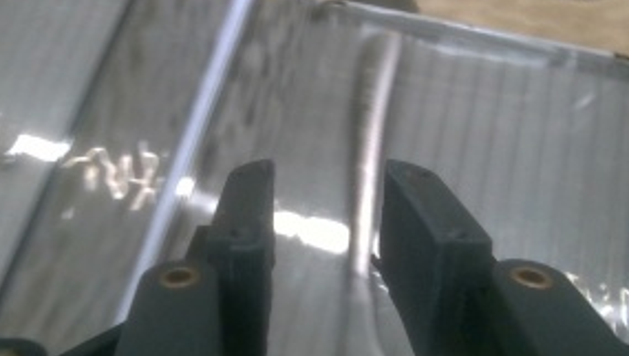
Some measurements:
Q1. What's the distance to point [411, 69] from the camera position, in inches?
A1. About 8.7 in.

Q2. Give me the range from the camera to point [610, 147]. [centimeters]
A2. About 20.7 cm.

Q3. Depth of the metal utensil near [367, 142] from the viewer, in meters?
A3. About 0.210 m.

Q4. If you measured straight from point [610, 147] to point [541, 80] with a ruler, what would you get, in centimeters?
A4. About 3.9 cm.

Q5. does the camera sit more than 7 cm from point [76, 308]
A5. Yes.

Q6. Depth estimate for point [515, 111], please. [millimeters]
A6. About 213 mm.

